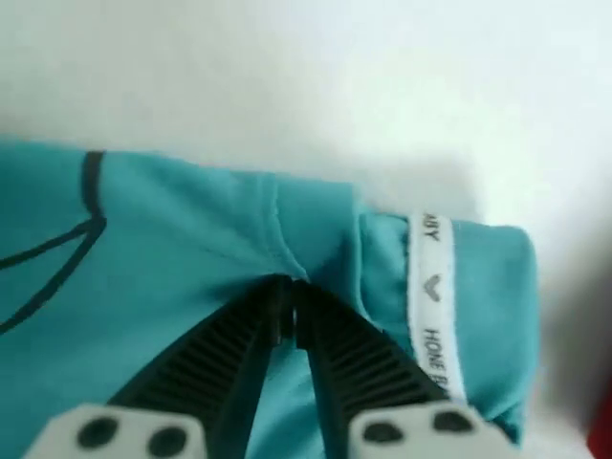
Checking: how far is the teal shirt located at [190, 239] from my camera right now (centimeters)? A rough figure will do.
12 centimeters
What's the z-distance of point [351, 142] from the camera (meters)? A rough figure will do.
0.12 meters
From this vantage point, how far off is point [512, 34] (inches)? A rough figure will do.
4 inches
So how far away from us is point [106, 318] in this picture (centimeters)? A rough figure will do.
12 centimeters
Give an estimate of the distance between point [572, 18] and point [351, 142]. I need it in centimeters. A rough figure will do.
6 centimeters
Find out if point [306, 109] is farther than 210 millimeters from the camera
no
